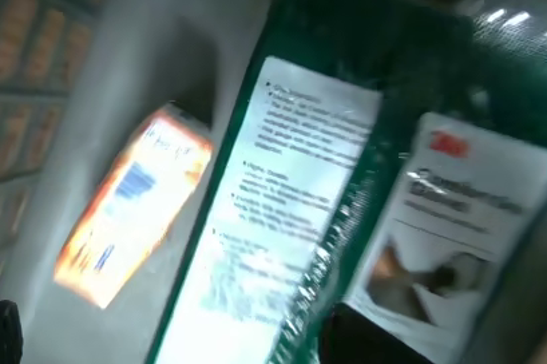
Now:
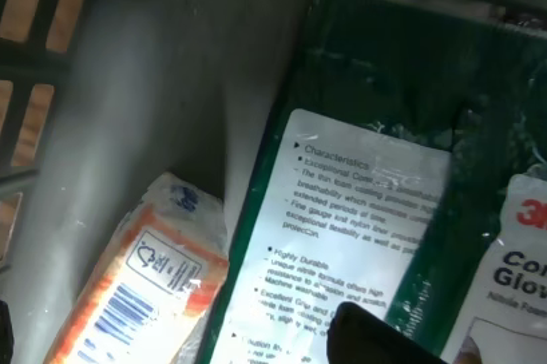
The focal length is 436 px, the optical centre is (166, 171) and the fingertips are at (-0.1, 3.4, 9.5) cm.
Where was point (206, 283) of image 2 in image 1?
[197, 161]
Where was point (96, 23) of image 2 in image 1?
out of view
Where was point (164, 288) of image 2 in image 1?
[167, 161]
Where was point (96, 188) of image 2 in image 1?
[113, 112]
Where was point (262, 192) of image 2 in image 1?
[241, 117]
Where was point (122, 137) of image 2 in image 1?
[136, 72]
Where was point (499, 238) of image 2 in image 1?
[414, 158]
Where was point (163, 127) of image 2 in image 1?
[168, 66]
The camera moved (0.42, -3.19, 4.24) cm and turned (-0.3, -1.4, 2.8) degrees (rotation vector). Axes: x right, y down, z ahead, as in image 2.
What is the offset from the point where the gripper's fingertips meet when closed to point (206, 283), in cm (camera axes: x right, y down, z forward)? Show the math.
Same point in image 1: (197, 161)
Lens distortion: small
With the camera's turn undone = (197, 161) rotated by (0.3, 1.4, -2.8) degrees = (207, 157)
Disparity in y = 157 - 283 = -126 px
Pixels from centre = 157 - 171 = -14 px
Depth = (focal length * move down - pixels from centre * move ahead) / disparity = (436 * (-3.19) - (-14) * 4.24) / (-126) = (-1390.84 - (-59.36)) / (-126) = -1331.48 / (-126) = 10.6 cm
Right of the camera = (x - centre x) * depth / focal length = (206 - 166) * 10.6 / 436 = 1.0 cm
Down from the camera = (y - centre y) * depth / focal length = (283 - 171) * 10.6 / 436 = 2.7 cm
From the fingertips = (right, down, depth) - fingertips = (1.0, 2.7, 10.6) - (-0.1, 3.4, 9.5) = (1.1, -0.7, 1.1) cm
Between the fingers? maybe
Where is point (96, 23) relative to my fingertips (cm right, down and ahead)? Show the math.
Same point in image 1: out of view, so can't triangulate
Depth by eye: about 14.4 cm
Right of the camera = (x - centre x) * depth / focal length = (96 - 166) * 14.4 / 436 = -2.3 cm
Down from the camera = (y - centre y) * depth / focal length = (23 - 171) * 14.4 / 436 = -4.9 cm
From the fingertips = (right, down, depth) - fingertips = (-2.3, -4.9, 14.4) - (-0.1, 3.4, 9.5) = (-2.2, -8.3, 4.9) cm
Between the fingers? no
